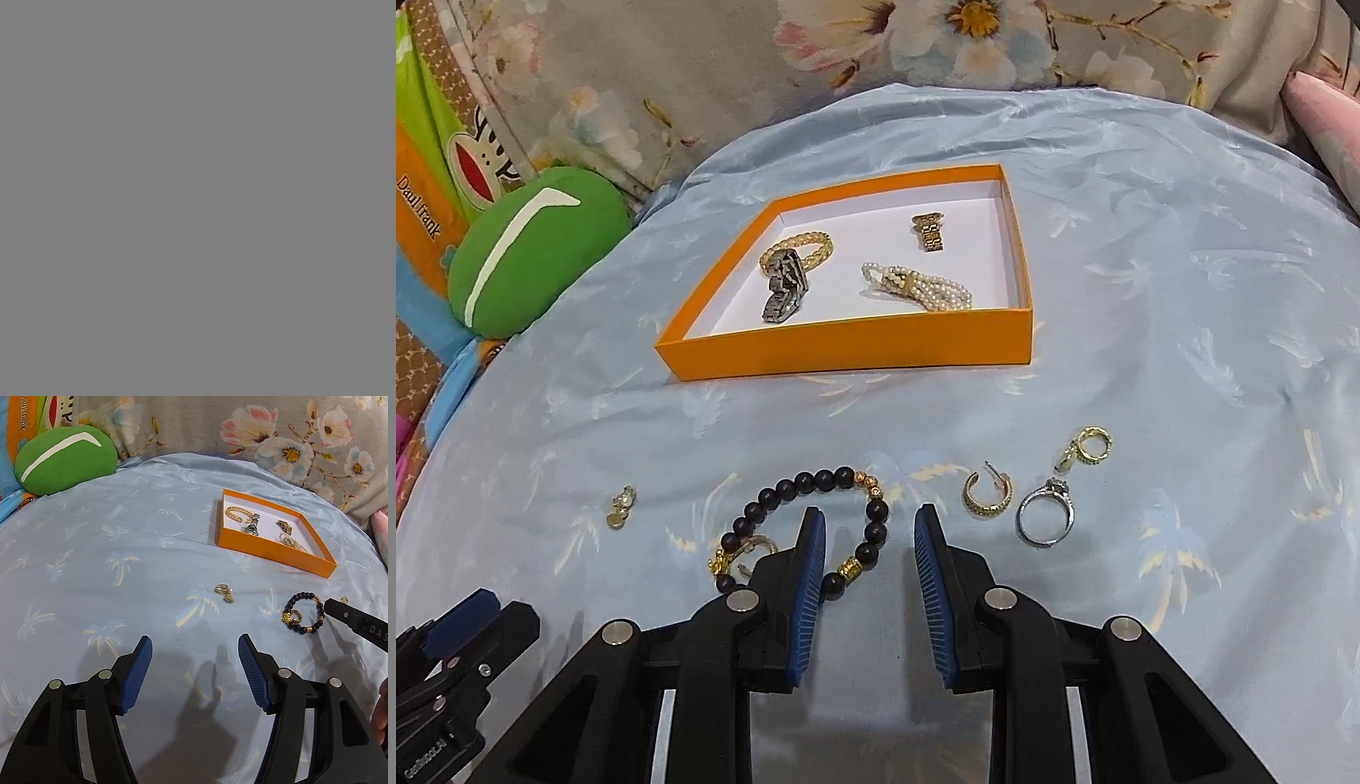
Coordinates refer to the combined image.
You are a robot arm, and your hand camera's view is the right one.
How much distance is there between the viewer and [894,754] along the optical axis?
0.290ft

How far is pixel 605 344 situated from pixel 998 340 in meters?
0.330

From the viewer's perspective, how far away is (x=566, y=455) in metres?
0.225

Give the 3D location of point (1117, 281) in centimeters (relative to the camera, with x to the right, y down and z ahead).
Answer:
(13.7, -6.5, 20.6)

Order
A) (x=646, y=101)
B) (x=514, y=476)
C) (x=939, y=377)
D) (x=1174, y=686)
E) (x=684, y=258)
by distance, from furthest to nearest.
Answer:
(x=646, y=101) → (x=684, y=258) → (x=514, y=476) → (x=939, y=377) → (x=1174, y=686)

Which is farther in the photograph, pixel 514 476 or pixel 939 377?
pixel 514 476

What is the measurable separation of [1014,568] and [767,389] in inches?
5.83

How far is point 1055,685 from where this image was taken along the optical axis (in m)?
0.051

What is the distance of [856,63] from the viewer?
17.32 inches

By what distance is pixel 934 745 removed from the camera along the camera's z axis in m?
0.088

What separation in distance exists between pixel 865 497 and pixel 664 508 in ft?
0.323

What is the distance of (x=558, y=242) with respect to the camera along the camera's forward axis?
479 millimetres

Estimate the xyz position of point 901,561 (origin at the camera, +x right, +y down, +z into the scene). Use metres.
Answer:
(0.009, 0.058, 0.135)

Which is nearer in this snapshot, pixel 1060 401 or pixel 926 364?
pixel 1060 401

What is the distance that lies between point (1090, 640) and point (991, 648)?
23 millimetres

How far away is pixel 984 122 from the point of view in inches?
15.56

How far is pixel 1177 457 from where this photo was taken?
131mm
